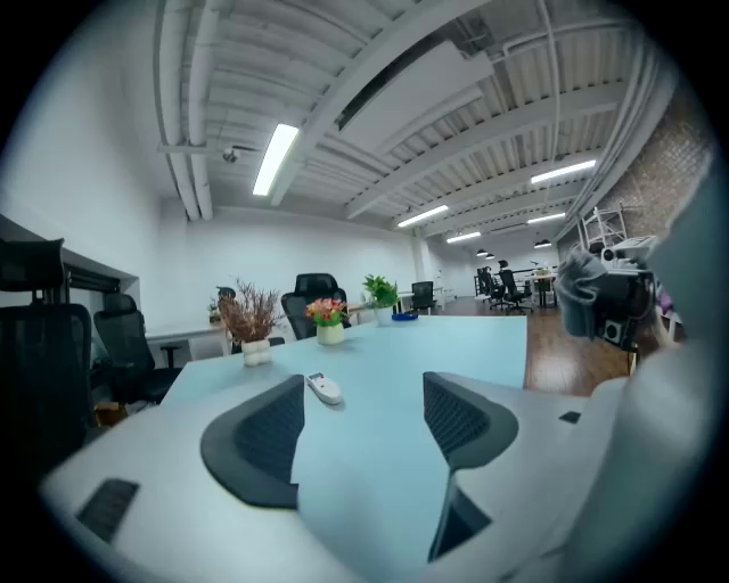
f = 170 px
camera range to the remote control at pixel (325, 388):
1 foot
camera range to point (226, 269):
8 feet
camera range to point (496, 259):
17 feet
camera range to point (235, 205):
9 feet
